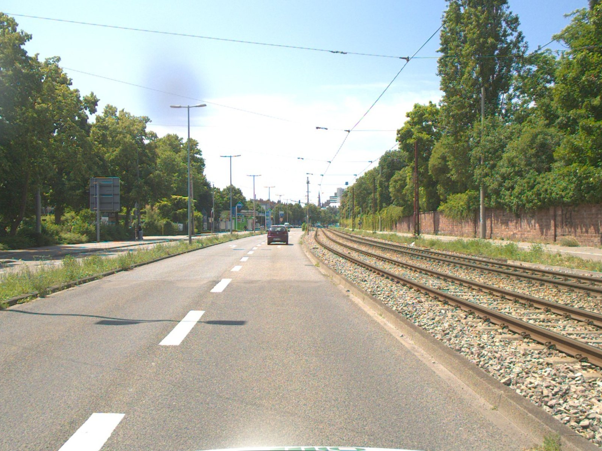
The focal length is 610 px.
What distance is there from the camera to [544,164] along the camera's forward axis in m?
34.6

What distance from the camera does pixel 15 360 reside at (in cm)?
686

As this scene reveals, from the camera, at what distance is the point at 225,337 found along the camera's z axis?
27.6 ft

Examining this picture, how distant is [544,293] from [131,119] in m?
65.1

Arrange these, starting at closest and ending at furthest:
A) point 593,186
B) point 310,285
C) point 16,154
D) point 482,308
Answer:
point 482,308, point 310,285, point 593,186, point 16,154

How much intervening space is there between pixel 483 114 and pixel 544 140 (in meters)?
9.54

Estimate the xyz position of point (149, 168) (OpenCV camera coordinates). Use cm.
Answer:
(-1777, -637, 7066)

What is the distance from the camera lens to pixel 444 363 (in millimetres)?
6706

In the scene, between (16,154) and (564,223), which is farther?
(16,154)

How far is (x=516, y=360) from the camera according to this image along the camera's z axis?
6.44 metres

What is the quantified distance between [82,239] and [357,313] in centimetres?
4673

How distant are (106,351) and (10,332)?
235 centimetres

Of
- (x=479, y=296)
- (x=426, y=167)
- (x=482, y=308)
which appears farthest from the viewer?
(x=426, y=167)

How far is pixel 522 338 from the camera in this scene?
24.4 ft

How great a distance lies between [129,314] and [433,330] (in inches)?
211

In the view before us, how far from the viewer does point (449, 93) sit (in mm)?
46246

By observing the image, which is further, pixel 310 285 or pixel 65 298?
pixel 310 285

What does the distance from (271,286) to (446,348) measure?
8.88 m

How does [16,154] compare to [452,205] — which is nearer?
[16,154]

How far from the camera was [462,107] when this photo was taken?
4536 cm

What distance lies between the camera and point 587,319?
9.21m

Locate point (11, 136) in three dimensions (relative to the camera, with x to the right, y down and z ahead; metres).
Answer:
(-17.39, -5.08, 36.04)

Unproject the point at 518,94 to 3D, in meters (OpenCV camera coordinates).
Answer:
(15.74, -9.10, 44.42)
